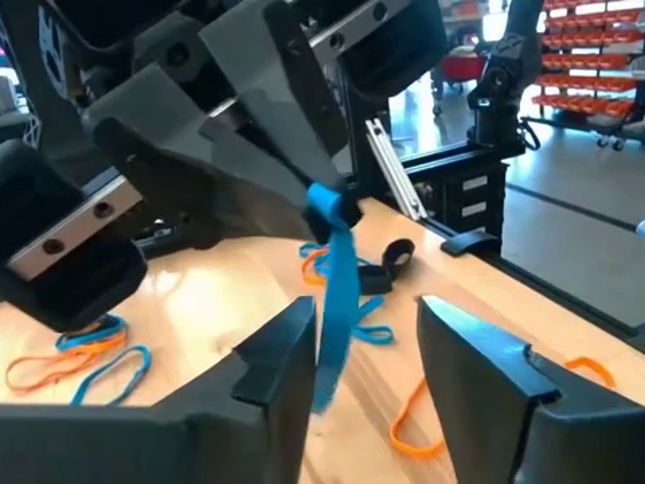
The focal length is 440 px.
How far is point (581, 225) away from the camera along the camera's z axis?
2116 mm

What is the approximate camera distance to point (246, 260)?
497mm

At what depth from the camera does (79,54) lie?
146 mm

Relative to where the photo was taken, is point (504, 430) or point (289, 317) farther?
point (289, 317)

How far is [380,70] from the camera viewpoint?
18.3cm

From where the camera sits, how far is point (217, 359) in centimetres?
34.5

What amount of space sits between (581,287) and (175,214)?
1.85 m

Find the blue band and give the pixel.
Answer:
[329, 291]

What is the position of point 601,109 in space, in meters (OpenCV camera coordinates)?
(2.045, -0.971, 3.135)

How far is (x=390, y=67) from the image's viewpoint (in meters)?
0.18

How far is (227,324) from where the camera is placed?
386 millimetres

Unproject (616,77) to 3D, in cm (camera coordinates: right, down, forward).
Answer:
(209.0, -117.3, 304.0)

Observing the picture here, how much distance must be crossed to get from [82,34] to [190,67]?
0.122ft

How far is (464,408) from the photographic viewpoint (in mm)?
80

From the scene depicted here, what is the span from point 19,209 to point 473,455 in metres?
0.15

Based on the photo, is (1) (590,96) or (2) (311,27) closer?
(2) (311,27)

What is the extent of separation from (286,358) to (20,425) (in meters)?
0.04

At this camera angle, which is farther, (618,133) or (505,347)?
(618,133)
